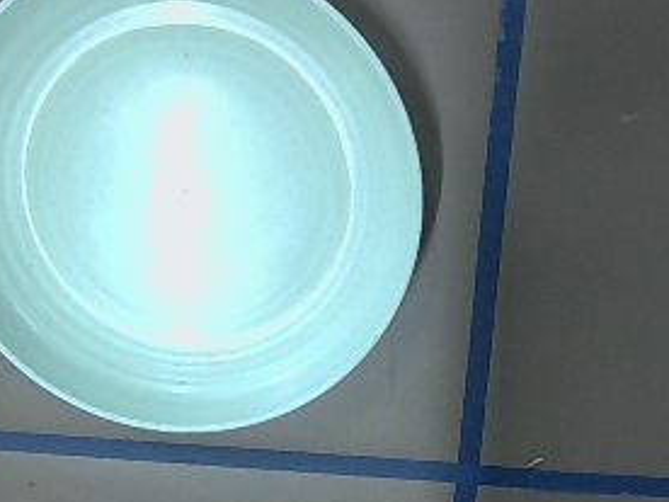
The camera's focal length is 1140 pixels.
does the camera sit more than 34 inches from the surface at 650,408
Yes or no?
No
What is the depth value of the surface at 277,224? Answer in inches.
18.6 inches
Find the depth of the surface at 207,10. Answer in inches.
17.6 inches
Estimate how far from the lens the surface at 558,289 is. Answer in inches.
18.8 inches
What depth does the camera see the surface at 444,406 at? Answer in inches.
19.6 inches
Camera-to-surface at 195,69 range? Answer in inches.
18.1 inches
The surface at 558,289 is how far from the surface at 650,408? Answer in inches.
2.7 inches
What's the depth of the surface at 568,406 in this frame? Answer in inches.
19.4 inches
